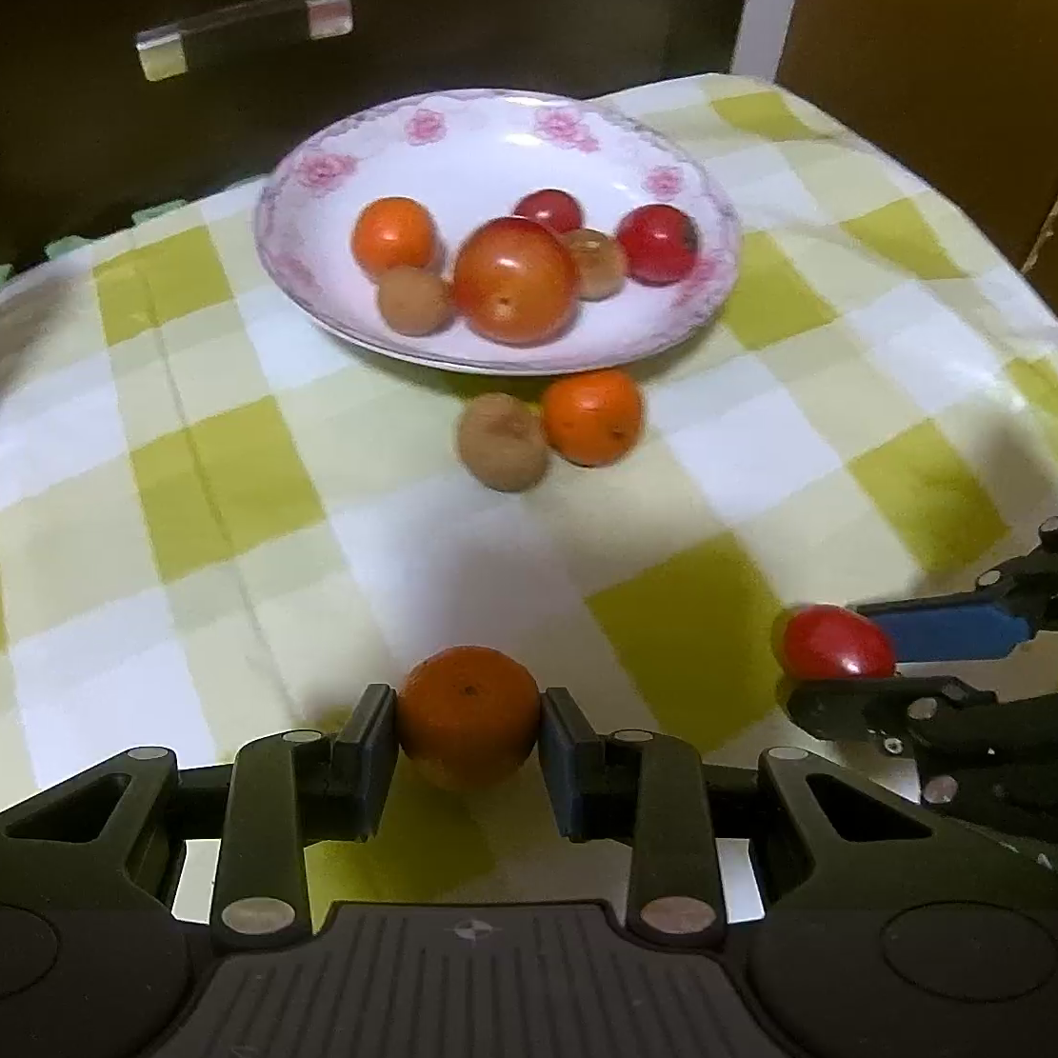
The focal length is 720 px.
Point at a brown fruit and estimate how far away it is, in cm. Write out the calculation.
Position in the image: (504, 441)
Endpoints: (503, 395), (503, 492)
Size in pixels = 492 - 395 = 97 px
Actual size ≈ 2.9 cm
Distance = focal length × actual size / size in pixels = 720 × 2.9 / 97 = 21.5 cm
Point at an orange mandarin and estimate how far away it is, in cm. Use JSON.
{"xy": [470, 724], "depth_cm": 14.1}
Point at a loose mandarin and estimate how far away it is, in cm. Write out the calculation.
Position in the image: (591, 417)
Endpoints: (542, 419), (644, 419)
Size in pixels = 644 - 542 = 102 px
Actual size ≈ 3.2 cm
Distance = focal length × actual size / size in pixels = 720 × 3.2 / 102 = 22.6 cm
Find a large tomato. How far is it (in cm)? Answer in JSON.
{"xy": [515, 281], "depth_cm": 22.1}
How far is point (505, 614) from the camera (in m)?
0.21
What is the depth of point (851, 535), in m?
0.22
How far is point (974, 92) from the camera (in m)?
0.52
